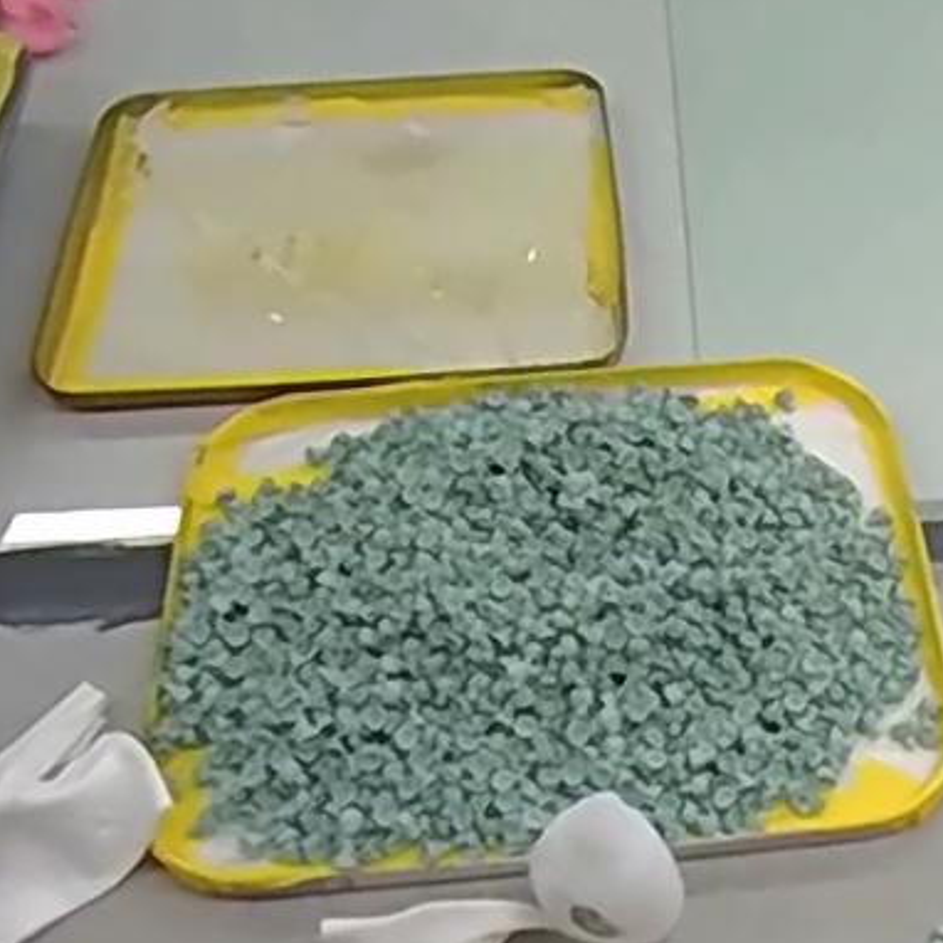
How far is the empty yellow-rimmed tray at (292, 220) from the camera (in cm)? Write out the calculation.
Edge pixels: (56, 257), (621, 223)
True span ≈ 26.2 cm
Apparent span = √((621 − 56)² + (257 − 223)²) = 566 px
Focal length ≈ 1400 px
Distance from the camera = focal length × true span ÷ apparent span = 1400 × 26.2 ÷ 566 = 64.8 cm
